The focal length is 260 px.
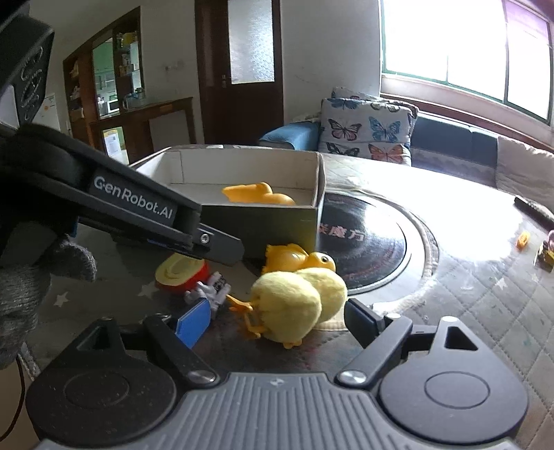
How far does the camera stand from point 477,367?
0.048 m

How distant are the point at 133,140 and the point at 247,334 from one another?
10.520 ft

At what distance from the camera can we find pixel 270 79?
2.130 meters

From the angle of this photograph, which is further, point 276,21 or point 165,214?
point 276,21

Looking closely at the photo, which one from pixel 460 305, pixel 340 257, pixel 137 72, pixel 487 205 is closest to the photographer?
pixel 460 305

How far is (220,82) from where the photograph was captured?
222.1 centimetres

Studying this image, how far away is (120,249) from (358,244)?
0.317 metres

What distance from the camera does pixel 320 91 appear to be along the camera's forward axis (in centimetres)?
176.3

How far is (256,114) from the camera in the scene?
2.228 m

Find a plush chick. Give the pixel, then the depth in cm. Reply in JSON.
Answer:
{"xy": [297, 306], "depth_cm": 15.9}

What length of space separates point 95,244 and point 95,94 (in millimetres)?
4553

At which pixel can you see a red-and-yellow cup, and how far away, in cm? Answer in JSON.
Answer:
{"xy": [182, 273], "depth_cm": 21.9}

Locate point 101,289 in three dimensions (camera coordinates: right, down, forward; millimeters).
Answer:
(-205, 58, 246)

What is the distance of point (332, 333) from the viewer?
0.669ft

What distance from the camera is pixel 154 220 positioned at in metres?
0.087

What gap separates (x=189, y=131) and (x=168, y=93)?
0.511m

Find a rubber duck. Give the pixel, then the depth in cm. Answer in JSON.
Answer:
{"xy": [297, 258], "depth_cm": 24.3}

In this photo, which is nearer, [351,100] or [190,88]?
[351,100]

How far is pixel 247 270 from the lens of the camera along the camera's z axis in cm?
27.5

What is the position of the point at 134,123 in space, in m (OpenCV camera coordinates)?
(-1.190, -0.975, 1.753)
